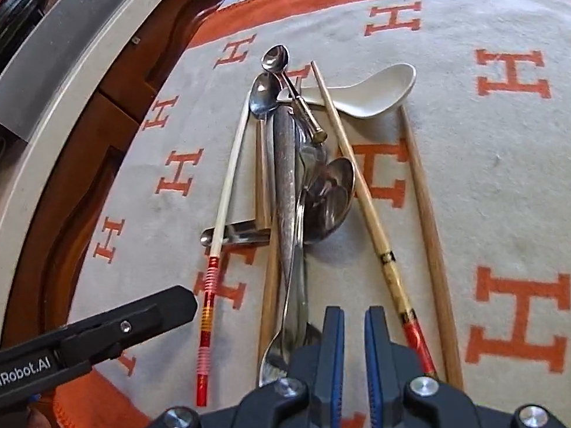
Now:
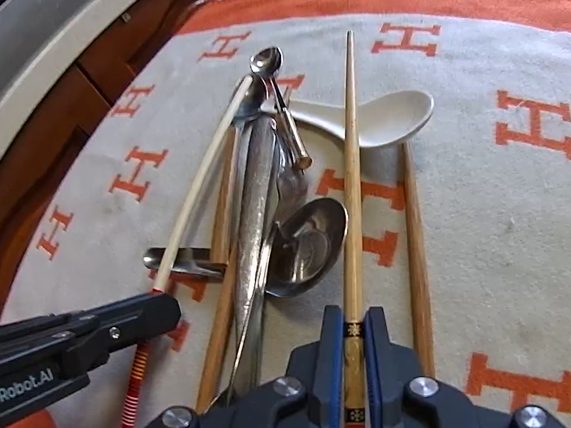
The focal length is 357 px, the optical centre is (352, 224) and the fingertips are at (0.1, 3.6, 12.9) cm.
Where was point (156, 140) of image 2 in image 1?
[191, 142]
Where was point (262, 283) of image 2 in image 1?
[300, 237]
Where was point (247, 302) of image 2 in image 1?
[290, 255]
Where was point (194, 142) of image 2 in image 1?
[225, 137]
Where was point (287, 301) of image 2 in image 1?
[323, 248]
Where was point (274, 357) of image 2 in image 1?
[317, 296]
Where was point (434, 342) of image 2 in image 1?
[444, 260]
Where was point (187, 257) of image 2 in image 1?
[232, 232]
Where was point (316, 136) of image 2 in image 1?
[326, 114]
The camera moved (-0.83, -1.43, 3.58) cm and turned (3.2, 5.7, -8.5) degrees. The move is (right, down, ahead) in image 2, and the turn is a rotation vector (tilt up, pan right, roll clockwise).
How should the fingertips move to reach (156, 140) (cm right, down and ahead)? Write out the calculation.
Match in image 1: (191, 142)
Lens distortion: too large to triangulate
Estimated depth ~ 24.1 cm
Right of the camera ~ -15.1 cm
Down from the camera ~ -6.5 cm
From the fingertips = (right, down, depth) - fingertips = (-15.1, -6.5, 24.1) - (0.1, 3.6, 12.9) = (-15.2, -10.1, 11.2) cm
If I closed now, would that point be between the fingertips? no
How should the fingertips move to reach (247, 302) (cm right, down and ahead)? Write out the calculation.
Match in image 1: (290, 255)
Lens distortion: too large to triangulate
Estimated depth ~ 14.9 cm
Right of the camera ~ -4.6 cm
Down from the camera ~ 3.4 cm
From the fingertips = (right, down, depth) - fingertips = (-4.6, 3.4, 14.9) - (0.1, 3.6, 12.9) = (-4.7, -0.2, 2.0) cm
If I closed now, would that point be between the fingertips? no
